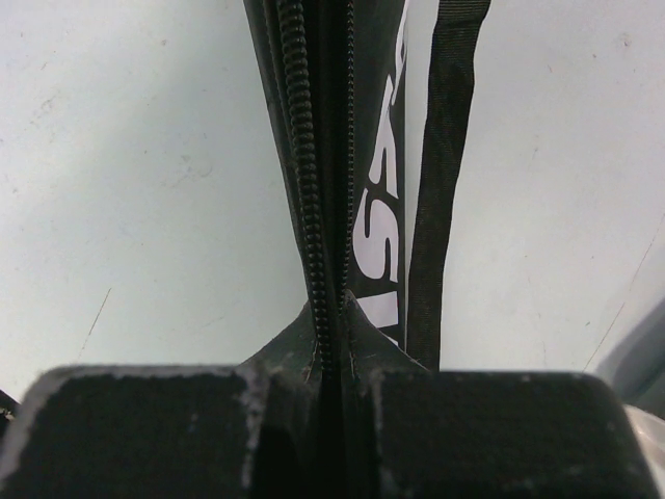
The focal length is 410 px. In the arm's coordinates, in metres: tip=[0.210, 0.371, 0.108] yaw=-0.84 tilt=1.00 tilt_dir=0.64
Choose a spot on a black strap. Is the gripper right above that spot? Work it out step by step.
Black strap: pixel (460, 18)
Going straight down, the gripper lands at: (313, 296)
Error right in the picture: about 0.096 m
Error up in the picture: about 0.180 m
Picture right, in the arm's axes = (cos(yaw), sin(yaw)) = (cos(-0.84), sin(-0.84)) = (0.667, -0.745)
Picture up, in the arm's axes = (-sin(yaw), cos(yaw)) = (0.745, 0.667)
Move = error right * picture right + error up * picture up = 0.096 * (0.667, -0.745) + 0.180 * (0.745, 0.667) = (0.198, 0.049) m
New position = tip + move = (0.210, 0.371) + (0.198, 0.049) = (0.408, 0.420) m
Length of the move = sqrt(0.198^2 + 0.049^2) = 0.204 m
Lined up (within 0.02 m)? 0.204 >= 0.02, so no
